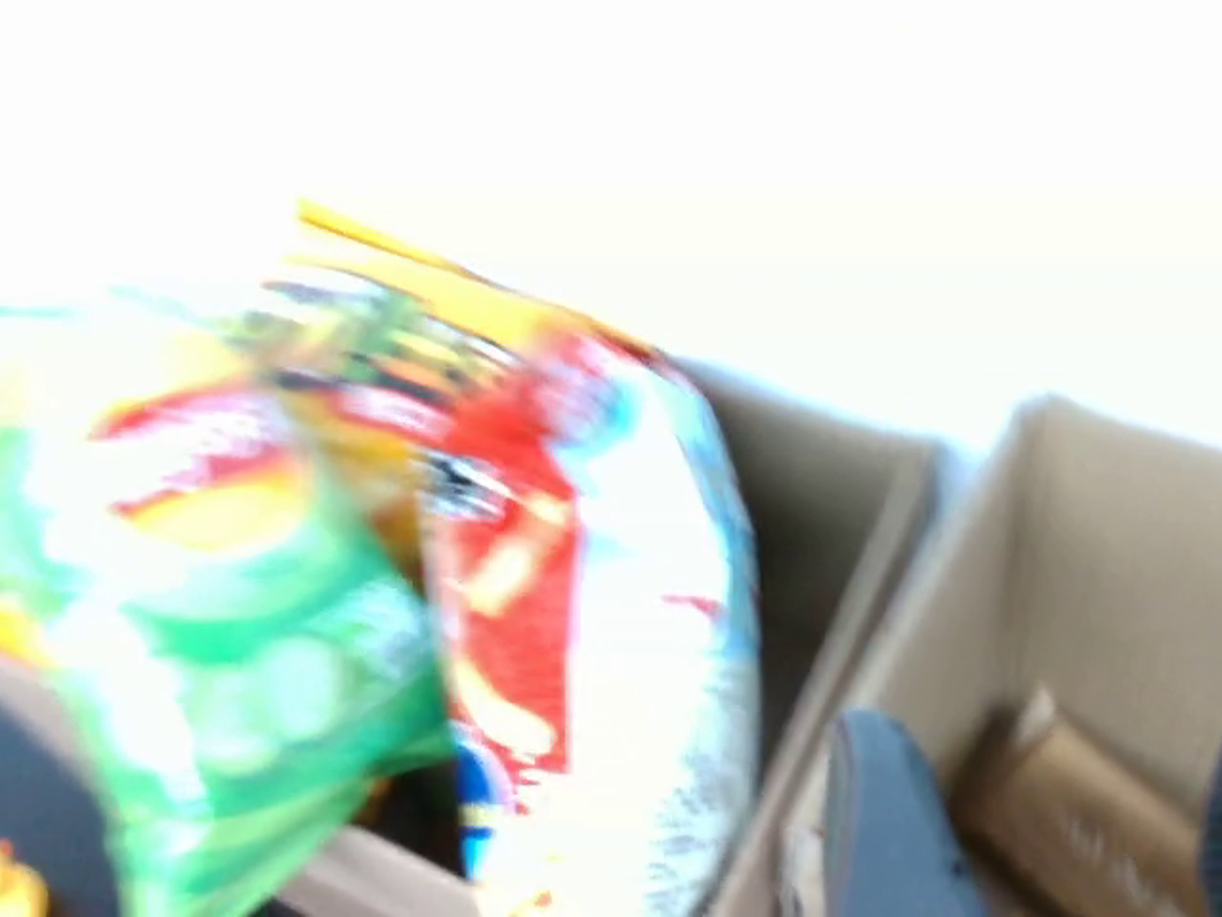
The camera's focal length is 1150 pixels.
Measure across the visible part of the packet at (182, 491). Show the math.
Actual span ≈ 19.1 cm
Endpoints: (114, 295), (309, 856)
Apparent span = √((309 − 114)² + (856 − 295)²) = 594 px
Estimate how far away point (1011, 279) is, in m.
0.401
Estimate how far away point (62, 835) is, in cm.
51.4
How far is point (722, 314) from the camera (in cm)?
46.4
